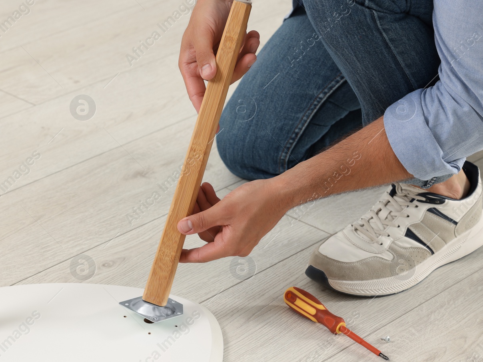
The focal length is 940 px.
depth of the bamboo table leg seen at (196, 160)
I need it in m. 1.19
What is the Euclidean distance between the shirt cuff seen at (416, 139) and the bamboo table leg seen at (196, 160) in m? 0.27
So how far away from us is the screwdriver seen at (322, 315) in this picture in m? 1.26
